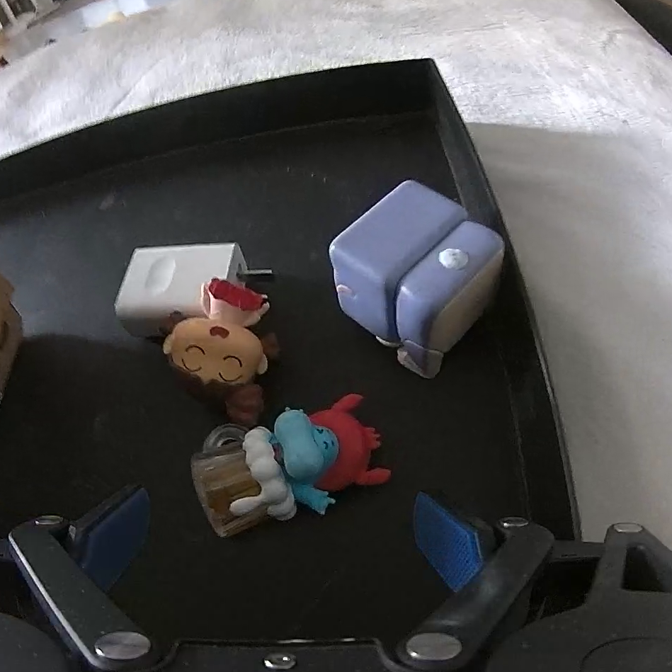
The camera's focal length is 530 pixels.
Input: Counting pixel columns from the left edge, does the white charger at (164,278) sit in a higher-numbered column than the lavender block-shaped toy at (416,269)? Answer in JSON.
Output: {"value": "no"}
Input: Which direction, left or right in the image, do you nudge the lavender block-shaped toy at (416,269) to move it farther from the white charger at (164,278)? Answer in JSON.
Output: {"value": "right"}
